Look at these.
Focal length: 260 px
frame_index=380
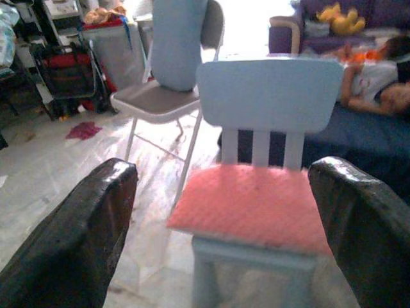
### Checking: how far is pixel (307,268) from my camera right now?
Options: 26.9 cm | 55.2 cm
55.2 cm

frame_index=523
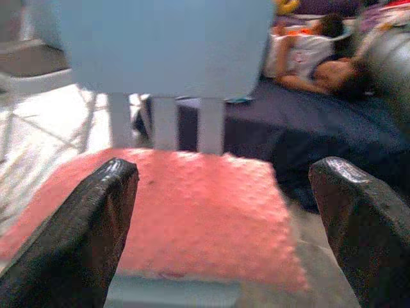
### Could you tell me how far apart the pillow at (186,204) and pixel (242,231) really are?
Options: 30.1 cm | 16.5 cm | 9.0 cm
9.0 cm

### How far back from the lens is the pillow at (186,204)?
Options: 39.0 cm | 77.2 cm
39.0 cm

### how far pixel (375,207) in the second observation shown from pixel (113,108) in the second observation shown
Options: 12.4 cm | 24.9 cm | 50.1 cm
50.1 cm

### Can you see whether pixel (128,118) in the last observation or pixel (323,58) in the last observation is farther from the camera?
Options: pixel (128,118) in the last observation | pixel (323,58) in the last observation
pixel (323,58) in the last observation

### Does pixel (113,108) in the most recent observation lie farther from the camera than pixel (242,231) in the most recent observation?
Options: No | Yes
Yes

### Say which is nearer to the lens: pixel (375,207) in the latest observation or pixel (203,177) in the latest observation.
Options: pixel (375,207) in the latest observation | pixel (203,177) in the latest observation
pixel (375,207) in the latest observation

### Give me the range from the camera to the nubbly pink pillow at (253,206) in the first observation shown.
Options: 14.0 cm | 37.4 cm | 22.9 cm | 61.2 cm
61.2 cm

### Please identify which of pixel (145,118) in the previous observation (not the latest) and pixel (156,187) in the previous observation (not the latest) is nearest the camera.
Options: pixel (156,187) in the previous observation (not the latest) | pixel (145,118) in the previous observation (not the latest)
pixel (145,118) in the previous observation (not the latest)

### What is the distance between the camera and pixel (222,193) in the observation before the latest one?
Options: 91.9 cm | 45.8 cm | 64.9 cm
64.9 cm

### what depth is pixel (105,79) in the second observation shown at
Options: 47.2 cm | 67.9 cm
47.2 cm

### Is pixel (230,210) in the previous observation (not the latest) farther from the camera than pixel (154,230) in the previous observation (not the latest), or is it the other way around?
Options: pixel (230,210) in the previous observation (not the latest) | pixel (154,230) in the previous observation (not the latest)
pixel (154,230) in the previous observation (not the latest)

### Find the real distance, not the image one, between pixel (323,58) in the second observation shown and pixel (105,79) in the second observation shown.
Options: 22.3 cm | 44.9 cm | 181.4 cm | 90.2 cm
90.2 cm

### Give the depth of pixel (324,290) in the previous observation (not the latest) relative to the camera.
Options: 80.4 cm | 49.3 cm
80.4 cm

